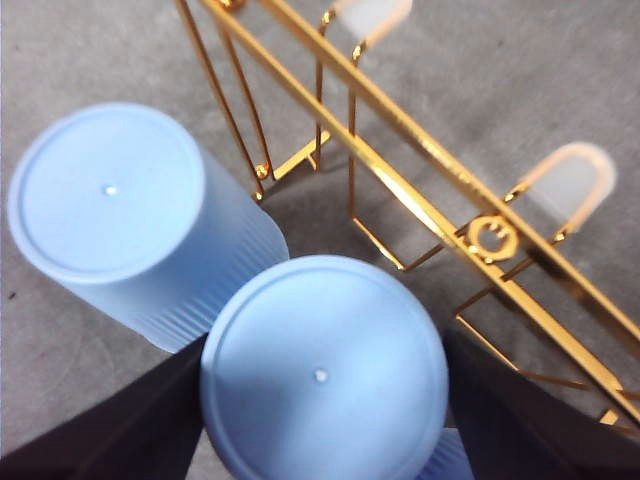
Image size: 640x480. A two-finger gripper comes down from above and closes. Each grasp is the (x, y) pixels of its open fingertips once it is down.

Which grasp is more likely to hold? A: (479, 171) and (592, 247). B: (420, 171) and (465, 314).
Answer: A

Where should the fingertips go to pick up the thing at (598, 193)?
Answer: [[490, 170], [577, 264]]

